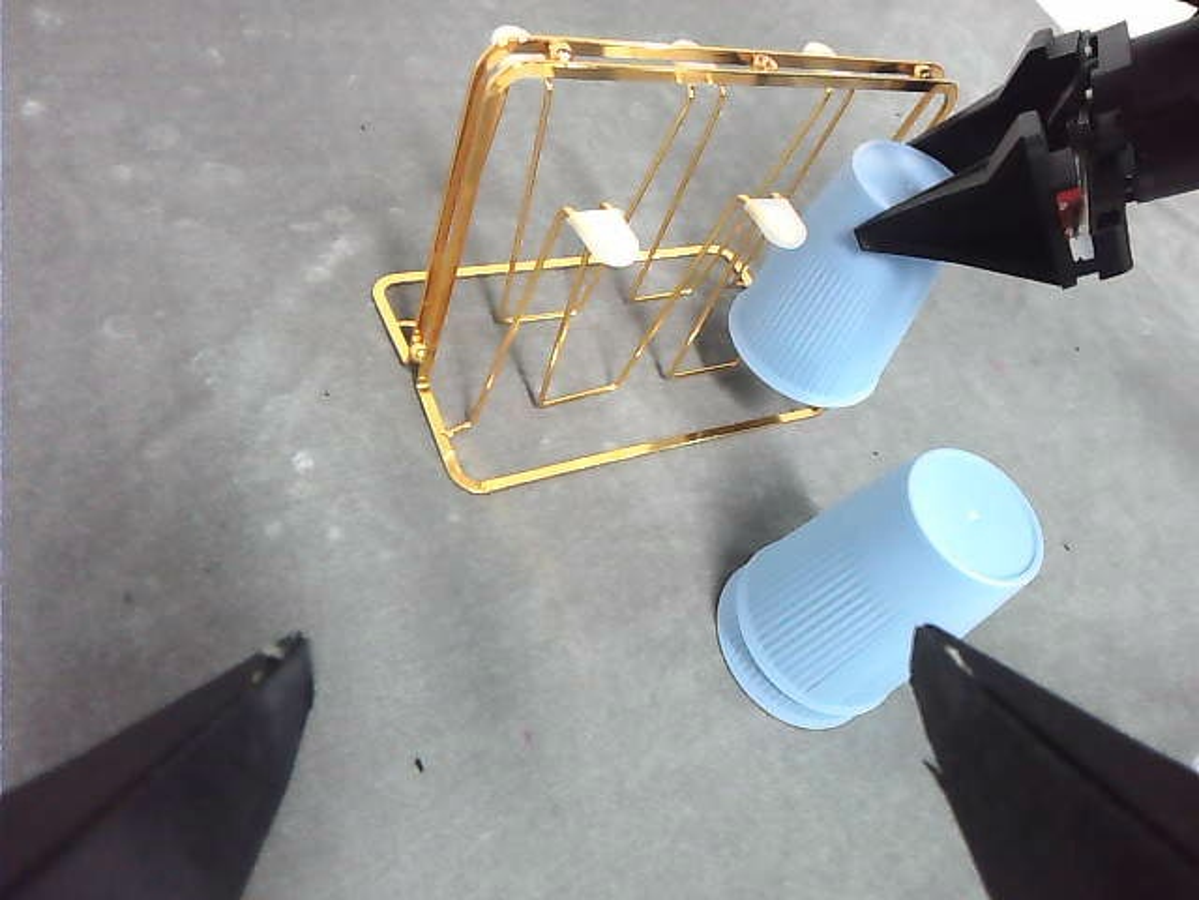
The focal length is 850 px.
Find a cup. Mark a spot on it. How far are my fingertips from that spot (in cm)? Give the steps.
Where the fingertips would meet: pixel (620, 655), depth ~ 12.3 cm
Cup: pixel (817, 327), depth ~ 39.4 cm
Forward = object depth - fingertip depth = 39.4 - 12.3 = 27.1 cm
Right of the fingertips ~ 9.4 cm
Down from the fingertips ~ -8.7 cm
Total distance = sqrt(forward**2 + right**2 + down**2) = sqrt(27.1**2 + 9.4**2 + (-8.7)**2) = 30.0 cm
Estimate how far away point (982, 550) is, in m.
0.29
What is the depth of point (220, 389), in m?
0.37
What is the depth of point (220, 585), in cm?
32.9
